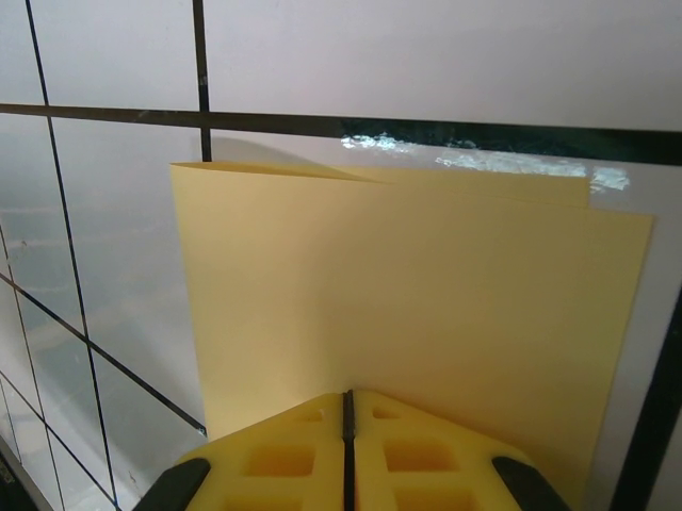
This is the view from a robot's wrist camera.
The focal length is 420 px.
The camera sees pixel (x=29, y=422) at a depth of 30.9 cm.
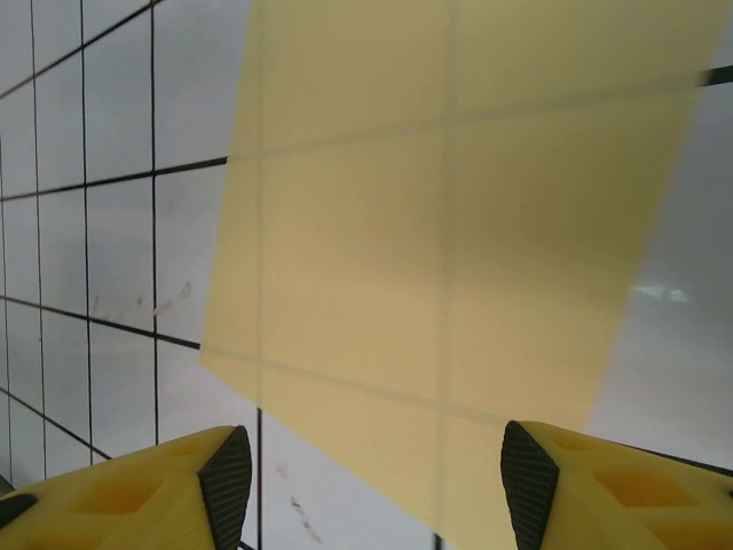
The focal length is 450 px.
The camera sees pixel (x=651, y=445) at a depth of 12.3 cm.
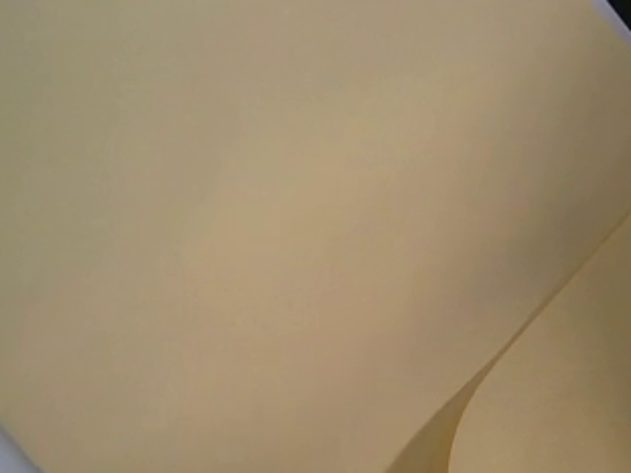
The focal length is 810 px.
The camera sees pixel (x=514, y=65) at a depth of 11.5 cm.
